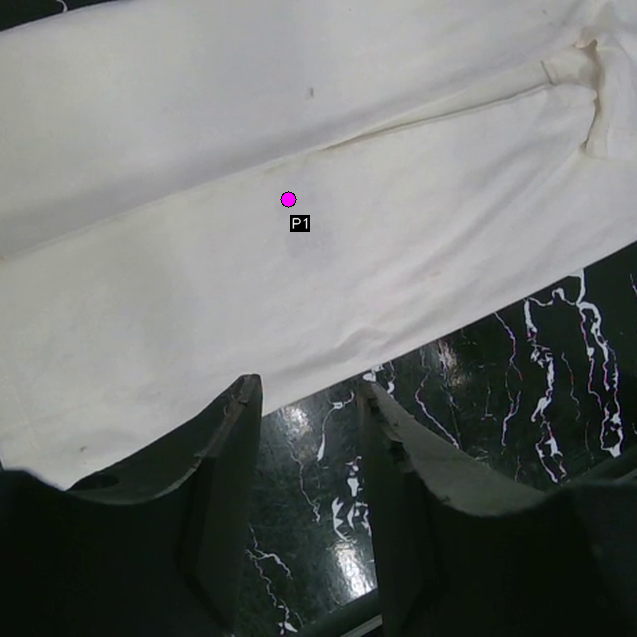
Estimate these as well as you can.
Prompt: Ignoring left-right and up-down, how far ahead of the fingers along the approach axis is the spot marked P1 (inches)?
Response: roughly 6.6 inches

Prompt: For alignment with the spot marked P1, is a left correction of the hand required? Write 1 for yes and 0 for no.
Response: 1

